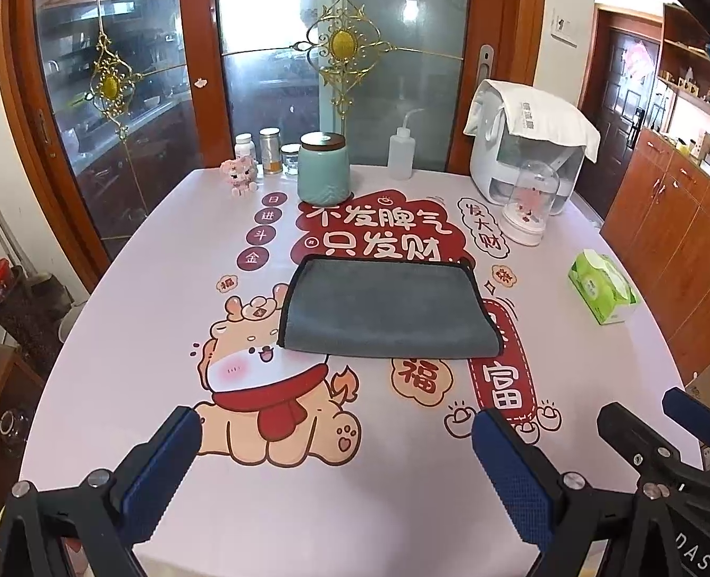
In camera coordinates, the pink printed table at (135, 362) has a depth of 0.373 meters.
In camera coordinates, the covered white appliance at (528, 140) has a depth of 0.603 meters.
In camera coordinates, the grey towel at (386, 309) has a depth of 0.451 meters.
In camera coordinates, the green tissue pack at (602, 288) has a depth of 0.461 meters.
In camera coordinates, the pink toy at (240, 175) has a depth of 0.668 meters.
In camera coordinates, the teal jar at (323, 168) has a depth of 0.593 meters.
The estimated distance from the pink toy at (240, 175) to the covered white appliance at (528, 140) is 0.651 meters.
